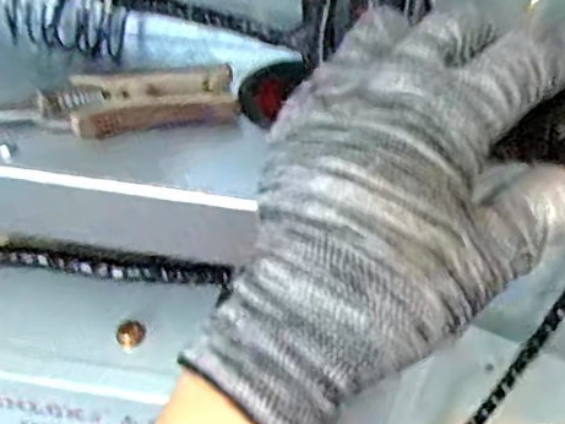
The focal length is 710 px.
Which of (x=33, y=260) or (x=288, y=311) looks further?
(x=33, y=260)

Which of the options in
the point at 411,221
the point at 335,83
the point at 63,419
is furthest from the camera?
the point at 63,419

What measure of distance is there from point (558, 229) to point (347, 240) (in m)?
0.067

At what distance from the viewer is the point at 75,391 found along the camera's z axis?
1.664ft

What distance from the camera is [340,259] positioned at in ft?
0.637

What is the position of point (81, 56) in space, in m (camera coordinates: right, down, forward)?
(-0.134, -0.103, 0.468)

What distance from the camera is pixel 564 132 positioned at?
8.44 inches

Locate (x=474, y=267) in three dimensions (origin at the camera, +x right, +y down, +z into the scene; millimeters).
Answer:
(53, 15, 198)

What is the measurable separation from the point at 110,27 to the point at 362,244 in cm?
33.6

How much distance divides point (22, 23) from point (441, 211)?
1.260ft

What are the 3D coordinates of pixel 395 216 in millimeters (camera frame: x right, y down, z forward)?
(30, 1, 189)

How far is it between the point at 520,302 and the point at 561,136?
0.541ft

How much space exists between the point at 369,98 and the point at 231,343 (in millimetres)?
80

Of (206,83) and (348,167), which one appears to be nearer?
(348,167)

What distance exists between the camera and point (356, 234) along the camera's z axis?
0.628 feet

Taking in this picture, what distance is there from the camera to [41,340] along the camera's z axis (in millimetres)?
534

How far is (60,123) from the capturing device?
416 millimetres

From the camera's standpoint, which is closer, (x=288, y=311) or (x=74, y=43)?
(x=288, y=311)

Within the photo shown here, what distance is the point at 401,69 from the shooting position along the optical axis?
0.209 m

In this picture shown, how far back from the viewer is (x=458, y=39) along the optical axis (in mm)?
215

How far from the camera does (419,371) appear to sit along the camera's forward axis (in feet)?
1.769

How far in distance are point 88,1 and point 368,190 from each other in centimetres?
33.2

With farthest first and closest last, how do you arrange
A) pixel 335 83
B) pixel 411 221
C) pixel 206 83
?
pixel 206 83
pixel 335 83
pixel 411 221
